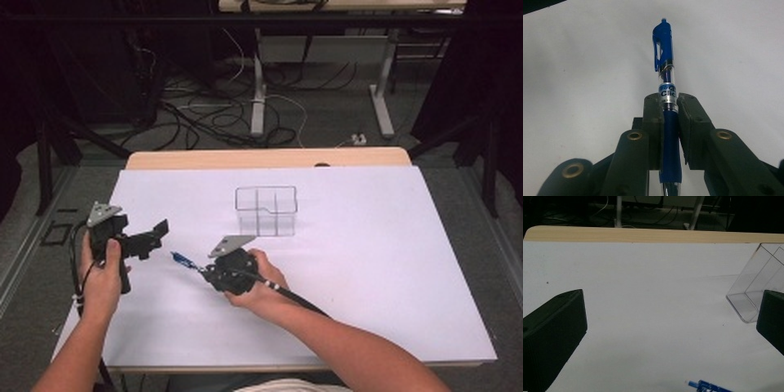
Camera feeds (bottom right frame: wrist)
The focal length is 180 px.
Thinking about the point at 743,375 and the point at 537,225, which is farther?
the point at 537,225

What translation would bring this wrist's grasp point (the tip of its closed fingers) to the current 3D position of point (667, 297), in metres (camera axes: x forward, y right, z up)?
(0.163, 0.009, 0.002)

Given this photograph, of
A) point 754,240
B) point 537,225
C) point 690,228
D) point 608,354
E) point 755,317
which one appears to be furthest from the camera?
point 690,228

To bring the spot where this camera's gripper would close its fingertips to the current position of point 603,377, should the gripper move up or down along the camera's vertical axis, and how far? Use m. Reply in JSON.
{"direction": "down", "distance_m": 0.078}

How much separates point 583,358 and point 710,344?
0.155 m

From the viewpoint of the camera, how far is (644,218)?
1.845m

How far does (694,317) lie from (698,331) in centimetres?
2.3

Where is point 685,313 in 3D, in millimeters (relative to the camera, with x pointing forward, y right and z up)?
(259, 46, -28)

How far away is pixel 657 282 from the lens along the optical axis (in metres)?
0.294

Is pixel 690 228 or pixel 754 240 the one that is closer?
pixel 754 240

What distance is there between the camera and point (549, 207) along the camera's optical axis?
158.3 cm

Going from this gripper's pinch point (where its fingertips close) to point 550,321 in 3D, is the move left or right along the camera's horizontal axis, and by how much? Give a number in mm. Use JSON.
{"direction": "left", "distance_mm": 52}

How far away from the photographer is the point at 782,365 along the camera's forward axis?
22.3cm

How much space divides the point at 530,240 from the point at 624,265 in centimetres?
19.8

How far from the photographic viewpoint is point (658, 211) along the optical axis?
202.4cm

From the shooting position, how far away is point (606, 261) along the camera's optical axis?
1.027 feet

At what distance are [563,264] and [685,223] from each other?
6.087 ft

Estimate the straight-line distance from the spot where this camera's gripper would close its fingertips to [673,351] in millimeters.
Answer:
120

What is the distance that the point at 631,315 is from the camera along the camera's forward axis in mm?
242

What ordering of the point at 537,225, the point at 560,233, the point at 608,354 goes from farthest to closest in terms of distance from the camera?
the point at 537,225 → the point at 560,233 → the point at 608,354

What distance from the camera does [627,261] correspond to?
12.64 inches

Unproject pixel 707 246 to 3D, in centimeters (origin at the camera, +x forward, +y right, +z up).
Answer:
(40.5, 12.6, 11.1)

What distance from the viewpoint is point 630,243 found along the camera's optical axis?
14.30 inches

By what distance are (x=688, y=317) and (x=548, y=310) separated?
207mm

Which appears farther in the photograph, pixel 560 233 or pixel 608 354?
pixel 560 233

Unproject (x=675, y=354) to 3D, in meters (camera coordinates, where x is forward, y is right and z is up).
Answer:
(0.213, 0.027, -0.073)

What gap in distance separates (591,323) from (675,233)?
334 mm
